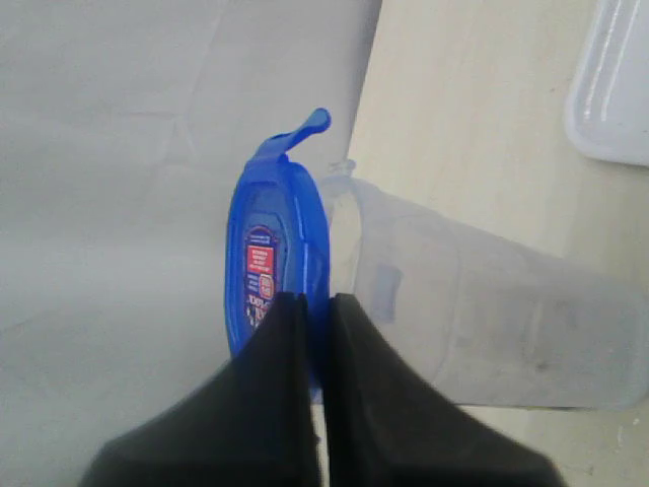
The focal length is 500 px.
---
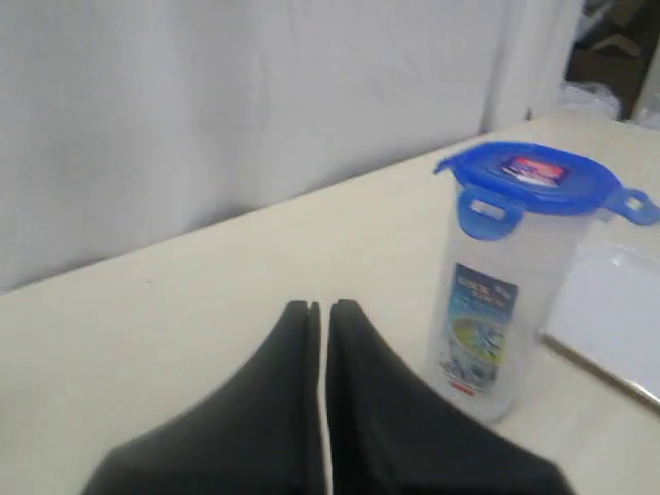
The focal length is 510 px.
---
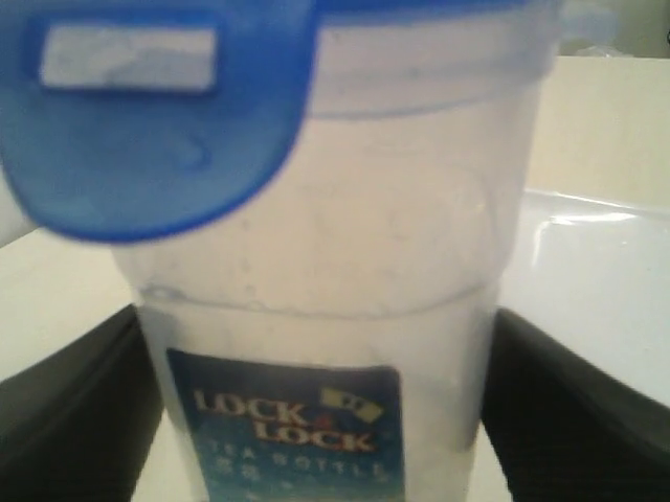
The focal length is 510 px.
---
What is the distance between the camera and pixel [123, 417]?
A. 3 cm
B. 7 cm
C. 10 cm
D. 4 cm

B

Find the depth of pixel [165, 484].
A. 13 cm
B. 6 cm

B

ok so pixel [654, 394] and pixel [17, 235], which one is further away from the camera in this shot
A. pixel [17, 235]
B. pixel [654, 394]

A

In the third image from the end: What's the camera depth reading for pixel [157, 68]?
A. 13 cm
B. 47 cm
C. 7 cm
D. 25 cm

B

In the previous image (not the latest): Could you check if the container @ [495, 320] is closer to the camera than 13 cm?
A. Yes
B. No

B

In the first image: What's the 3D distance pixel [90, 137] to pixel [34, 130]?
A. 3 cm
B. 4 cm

B

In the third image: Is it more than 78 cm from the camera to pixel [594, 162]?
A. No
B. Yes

A

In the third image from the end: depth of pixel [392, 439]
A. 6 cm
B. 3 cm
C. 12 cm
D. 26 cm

A

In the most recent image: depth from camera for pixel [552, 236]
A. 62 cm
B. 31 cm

B

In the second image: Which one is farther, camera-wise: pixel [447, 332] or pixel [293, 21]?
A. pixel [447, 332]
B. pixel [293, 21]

B

